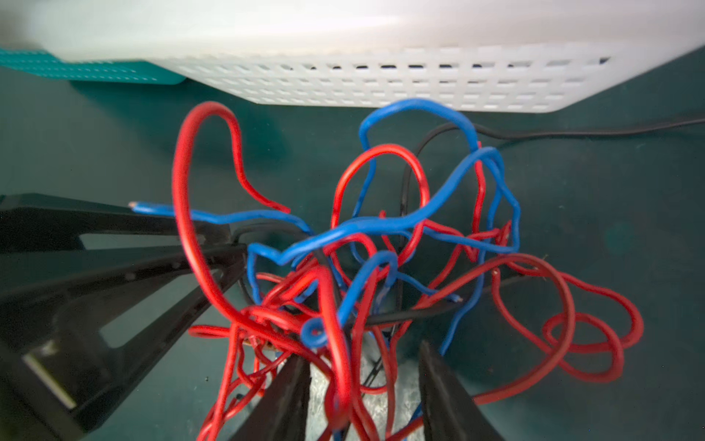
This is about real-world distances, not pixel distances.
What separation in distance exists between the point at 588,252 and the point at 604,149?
48 millimetres

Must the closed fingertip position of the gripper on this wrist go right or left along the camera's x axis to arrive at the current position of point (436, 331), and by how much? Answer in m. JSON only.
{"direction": "right", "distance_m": 0.038}

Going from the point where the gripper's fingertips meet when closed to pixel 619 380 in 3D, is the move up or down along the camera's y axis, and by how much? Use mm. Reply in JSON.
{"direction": "down", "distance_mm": 18}

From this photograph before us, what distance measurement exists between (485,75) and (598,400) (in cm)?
13.8

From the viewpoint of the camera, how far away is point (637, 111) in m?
0.119

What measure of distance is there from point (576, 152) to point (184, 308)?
0.659ft

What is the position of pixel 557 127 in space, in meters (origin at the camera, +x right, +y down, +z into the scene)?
(0.099, -0.041, 0.127)

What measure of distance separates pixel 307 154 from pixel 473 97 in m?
0.102

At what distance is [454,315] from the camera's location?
0.419ft

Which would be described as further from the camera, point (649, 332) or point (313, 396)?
point (313, 396)

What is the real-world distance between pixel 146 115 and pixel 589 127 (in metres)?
0.319

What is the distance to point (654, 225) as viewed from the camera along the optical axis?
0.111 meters

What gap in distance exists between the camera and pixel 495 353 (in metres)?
0.120

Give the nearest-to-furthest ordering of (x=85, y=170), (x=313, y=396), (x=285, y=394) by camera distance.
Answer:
(x=285, y=394) → (x=313, y=396) → (x=85, y=170)

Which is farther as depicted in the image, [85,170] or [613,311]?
[85,170]

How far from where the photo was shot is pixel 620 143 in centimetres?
11.9

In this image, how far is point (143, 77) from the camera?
182 mm

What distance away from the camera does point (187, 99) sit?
204 mm

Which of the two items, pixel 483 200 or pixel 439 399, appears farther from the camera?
pixel 483 200

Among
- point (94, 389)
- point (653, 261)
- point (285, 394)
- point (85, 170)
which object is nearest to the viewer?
point (285, 394)

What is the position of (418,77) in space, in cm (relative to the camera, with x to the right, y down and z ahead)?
(2.3, -5.3, 10.4)

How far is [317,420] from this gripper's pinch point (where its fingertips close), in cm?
7.8

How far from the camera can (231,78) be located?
13.1cm

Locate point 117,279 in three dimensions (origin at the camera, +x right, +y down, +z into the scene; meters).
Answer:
(-0.088, 0.022, 0.088)

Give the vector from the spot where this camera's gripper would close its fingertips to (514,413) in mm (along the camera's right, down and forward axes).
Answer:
(70, 37, 21)

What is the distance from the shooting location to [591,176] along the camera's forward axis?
0.395 ft

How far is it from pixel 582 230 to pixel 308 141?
0.519 feet
